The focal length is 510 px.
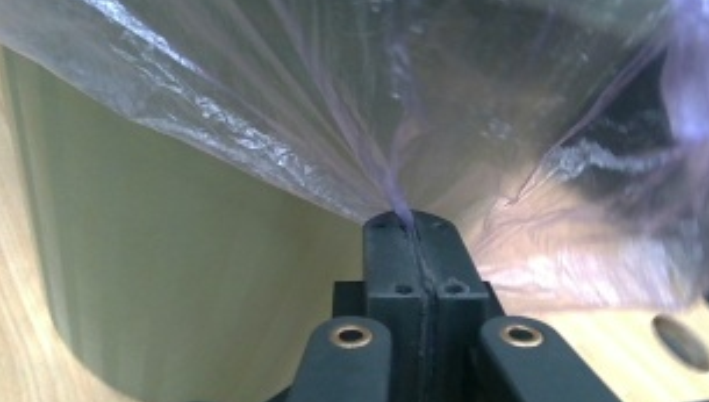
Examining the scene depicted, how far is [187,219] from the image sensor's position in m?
0.133

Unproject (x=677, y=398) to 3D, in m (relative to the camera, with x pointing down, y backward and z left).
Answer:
(0.129, -0.320, -0.210)

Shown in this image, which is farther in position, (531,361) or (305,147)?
(305,147)

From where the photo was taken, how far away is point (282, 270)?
0.134 m

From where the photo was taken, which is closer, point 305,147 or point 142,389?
point 305,147

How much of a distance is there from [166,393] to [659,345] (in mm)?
339

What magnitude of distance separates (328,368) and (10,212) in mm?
240

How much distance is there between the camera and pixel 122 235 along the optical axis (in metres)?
0.141

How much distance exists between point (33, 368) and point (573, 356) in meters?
0.202

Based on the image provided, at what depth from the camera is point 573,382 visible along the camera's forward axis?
0.194ft

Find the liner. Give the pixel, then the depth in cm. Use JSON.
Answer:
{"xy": [398, 196], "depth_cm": 11.3}

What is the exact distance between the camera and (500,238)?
132 mm

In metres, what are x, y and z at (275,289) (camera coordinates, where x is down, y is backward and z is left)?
(0.025, -0.142, 0.022)

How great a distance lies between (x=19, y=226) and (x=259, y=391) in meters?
0.143

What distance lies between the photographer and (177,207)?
13.1 centimetres

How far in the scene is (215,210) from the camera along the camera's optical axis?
0.428 feet

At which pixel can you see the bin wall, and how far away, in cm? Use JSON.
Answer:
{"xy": [196, 284], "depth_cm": 14.8}

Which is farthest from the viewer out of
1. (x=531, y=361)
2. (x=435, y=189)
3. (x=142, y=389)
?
(x=142, y=389)

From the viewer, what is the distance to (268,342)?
6.52 inches
